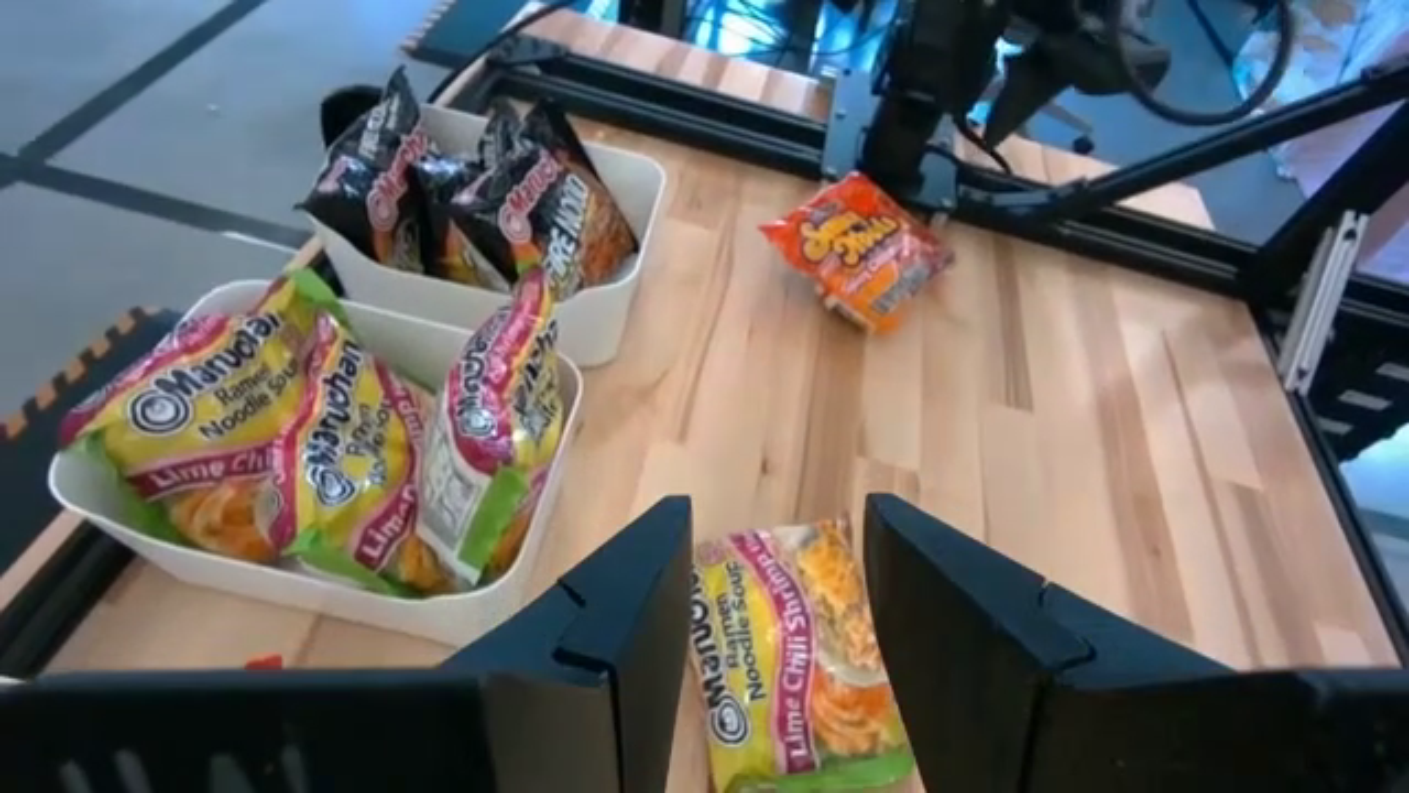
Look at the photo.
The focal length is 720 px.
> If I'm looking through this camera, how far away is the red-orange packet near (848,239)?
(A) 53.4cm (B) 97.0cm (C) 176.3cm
(A) 53.4cm
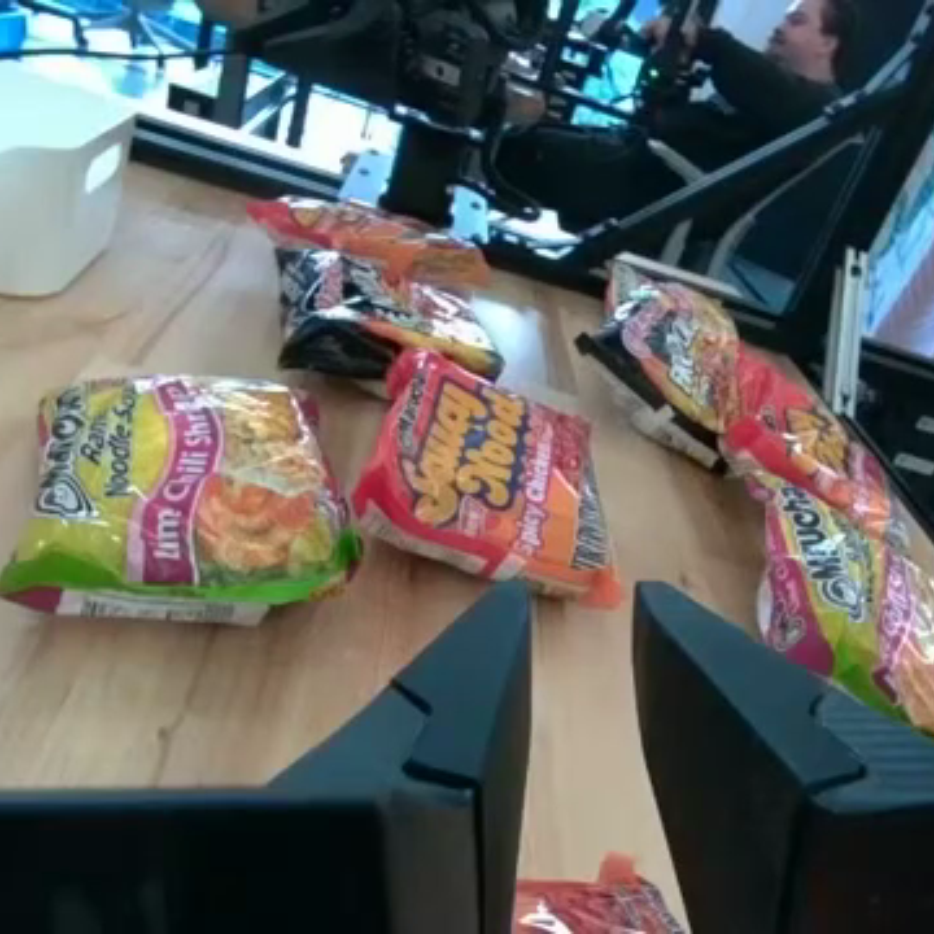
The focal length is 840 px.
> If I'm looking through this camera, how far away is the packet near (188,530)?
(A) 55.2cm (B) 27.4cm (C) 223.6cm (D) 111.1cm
(B) 27.4cm
